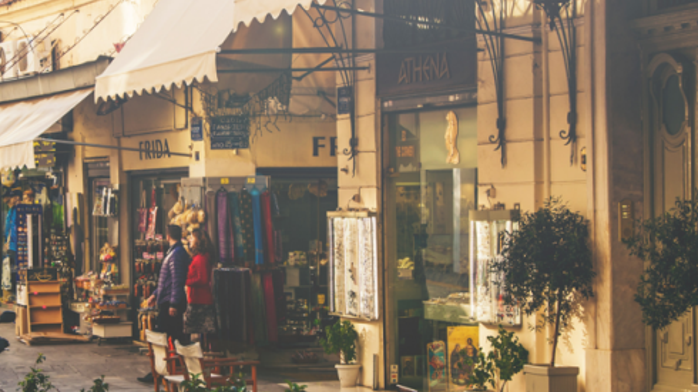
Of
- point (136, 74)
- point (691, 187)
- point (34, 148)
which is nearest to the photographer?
point (691, 187)

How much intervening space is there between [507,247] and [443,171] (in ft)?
7.34

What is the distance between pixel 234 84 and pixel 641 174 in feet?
23.2

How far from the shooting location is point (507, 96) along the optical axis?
12.2 meters

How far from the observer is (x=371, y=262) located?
46.4 ft

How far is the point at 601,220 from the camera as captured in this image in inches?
438

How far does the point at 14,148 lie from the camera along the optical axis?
18585mm

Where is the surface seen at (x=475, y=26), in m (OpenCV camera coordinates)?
(1.28, -1.74, 12.79)

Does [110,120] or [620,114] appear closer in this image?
[620,114]

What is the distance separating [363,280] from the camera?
14245mm

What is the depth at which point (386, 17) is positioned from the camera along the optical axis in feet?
42.6

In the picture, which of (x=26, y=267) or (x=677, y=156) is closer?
(x=677, y=156)

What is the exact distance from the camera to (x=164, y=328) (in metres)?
15.5

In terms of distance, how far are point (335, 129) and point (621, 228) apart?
6567 millimetres

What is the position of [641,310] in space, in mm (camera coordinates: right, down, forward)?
(2443, 959, 10498)

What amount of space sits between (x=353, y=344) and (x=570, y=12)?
4.89 m

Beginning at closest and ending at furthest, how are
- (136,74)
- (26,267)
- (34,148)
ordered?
(136,74) → (34,148) → (26,267)

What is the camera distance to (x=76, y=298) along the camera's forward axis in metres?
20.0

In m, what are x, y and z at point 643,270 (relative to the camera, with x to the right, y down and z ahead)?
(2.59, 0.66, 11.08)

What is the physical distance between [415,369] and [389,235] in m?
1.56

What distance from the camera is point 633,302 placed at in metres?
11.2

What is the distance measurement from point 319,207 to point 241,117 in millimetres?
1861
